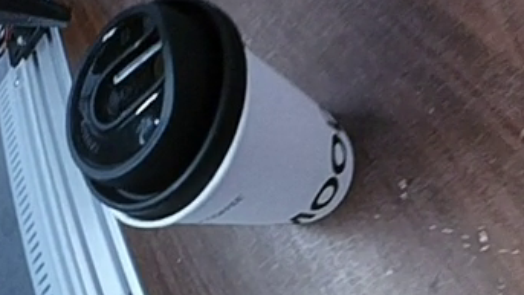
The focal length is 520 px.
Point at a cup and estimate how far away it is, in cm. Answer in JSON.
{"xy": [187, 130], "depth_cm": 17.1}
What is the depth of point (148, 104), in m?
0.176
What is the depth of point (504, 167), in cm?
21.9
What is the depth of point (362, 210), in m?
0.260
